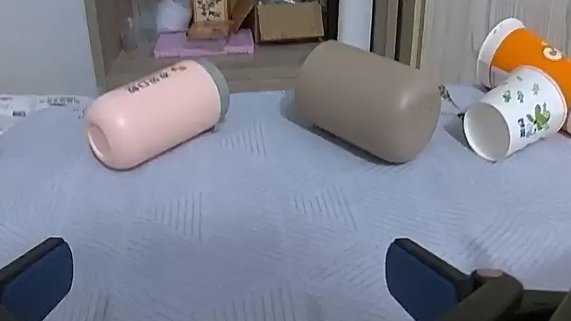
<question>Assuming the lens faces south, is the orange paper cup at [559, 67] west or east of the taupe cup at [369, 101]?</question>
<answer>West.</answer>
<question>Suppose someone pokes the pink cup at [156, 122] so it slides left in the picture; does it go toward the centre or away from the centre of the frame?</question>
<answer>Away from the centre.</answer>
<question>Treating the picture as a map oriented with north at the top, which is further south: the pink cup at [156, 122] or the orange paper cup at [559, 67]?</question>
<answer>The pink cup.</answer>
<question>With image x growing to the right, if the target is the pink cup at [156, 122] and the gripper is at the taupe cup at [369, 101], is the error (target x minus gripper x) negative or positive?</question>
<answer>Negative.</answer>
